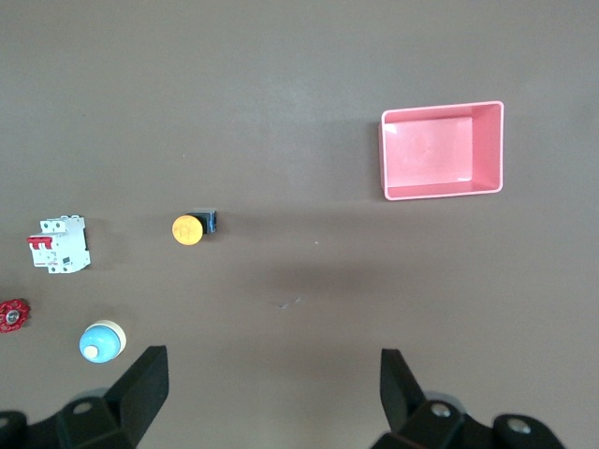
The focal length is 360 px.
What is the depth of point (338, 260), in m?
0.54
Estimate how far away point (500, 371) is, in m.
0.56
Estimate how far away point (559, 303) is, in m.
0.54
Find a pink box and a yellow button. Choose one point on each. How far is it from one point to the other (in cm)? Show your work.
Pink box: pixel (440, 150), depth: about 50.3 cm
Yellow button: pixel (188, 229), depth: about 46.3 cm
Offset across the image: about 35.5 cm
Depth offset = 50.3 - 46.3 = 4.0 cm
Total distance = sqrt(offset across the image^2 + depth offset^2) = sqrt(35.5^2 + 4.0^2) = 35.7 cm
